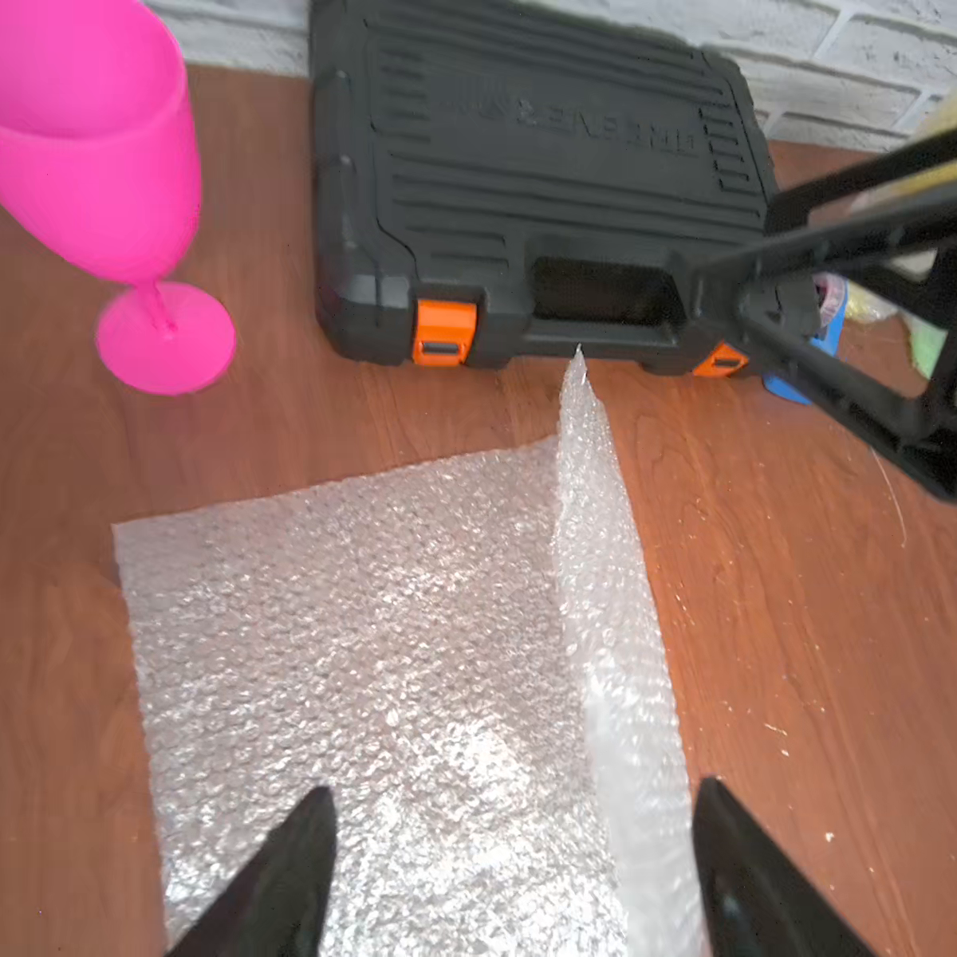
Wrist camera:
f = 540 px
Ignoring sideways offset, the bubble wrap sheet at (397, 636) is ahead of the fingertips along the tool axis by 18.3 cm.
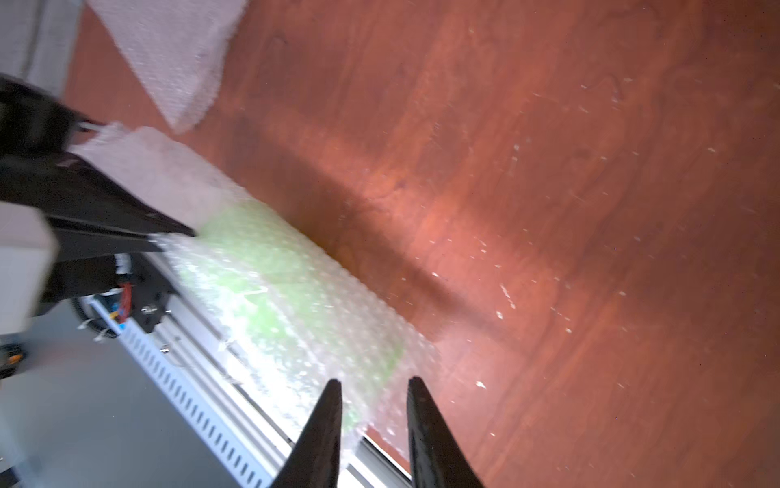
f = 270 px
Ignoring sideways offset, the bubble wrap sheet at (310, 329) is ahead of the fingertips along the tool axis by 6.4 cm.
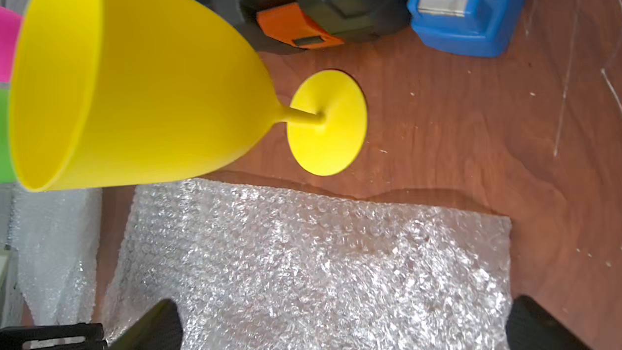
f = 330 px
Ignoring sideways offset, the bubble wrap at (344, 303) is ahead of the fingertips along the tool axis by 9.3 cm.
